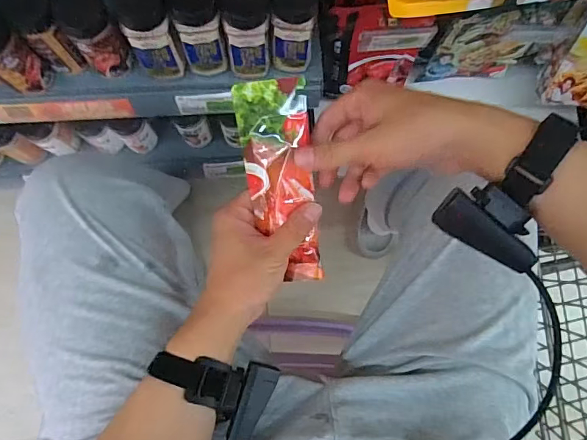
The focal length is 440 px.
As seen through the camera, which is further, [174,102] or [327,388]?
[174,102]

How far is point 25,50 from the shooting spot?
0.543 meters

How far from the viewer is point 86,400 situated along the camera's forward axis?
1.291ft

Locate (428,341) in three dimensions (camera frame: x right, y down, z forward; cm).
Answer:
(13.2, 11.9, 42.6)

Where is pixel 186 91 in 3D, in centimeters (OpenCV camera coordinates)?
(-15.1, -18.3, 64.5)

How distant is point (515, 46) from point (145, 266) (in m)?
0.735

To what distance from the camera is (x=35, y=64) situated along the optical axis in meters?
0.575

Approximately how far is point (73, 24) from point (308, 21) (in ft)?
0.885

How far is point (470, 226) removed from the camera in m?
0.291

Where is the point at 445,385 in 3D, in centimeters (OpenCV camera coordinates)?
(14.2, 15.4, 40.6)

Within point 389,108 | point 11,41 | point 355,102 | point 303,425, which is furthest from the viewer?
point 11,41

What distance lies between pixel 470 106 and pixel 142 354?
0.340 metres

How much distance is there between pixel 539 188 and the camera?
0.274 metres

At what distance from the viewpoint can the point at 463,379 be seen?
0.401 m

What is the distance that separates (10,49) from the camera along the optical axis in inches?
20.83

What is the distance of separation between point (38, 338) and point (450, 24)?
0.688 meters

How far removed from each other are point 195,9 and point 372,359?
445mm

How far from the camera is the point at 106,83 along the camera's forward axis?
617 millimetres

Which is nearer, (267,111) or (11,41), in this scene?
(267,111)

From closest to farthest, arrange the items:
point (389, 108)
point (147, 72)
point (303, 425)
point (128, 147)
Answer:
point (389, 108) → point (303, 425) → point (147, 72) → point (128, 147)

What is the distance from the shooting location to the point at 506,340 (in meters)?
0.412

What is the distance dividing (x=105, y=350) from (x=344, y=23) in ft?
1.742

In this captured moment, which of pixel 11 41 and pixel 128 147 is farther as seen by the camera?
pixel 128 147
